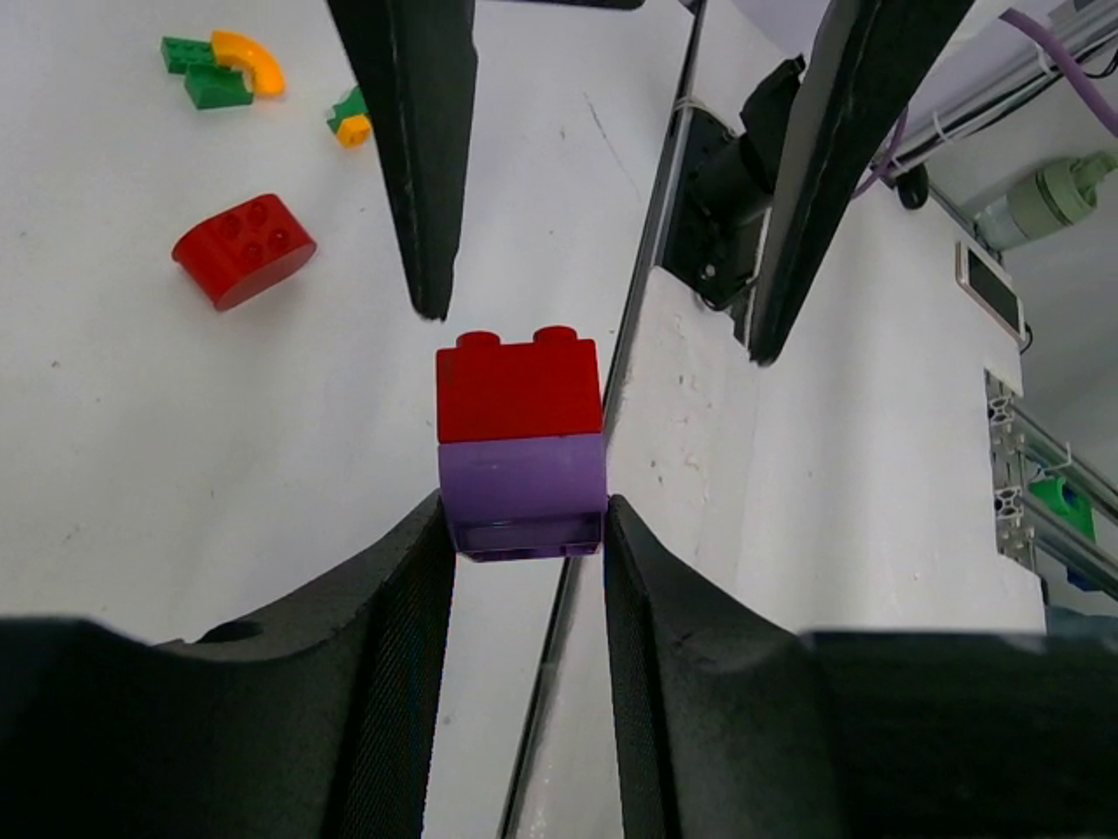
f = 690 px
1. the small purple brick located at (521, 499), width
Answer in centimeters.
Close to 3.0 cm.
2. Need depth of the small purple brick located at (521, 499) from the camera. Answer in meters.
It's roughly 0.128 m from the lens.
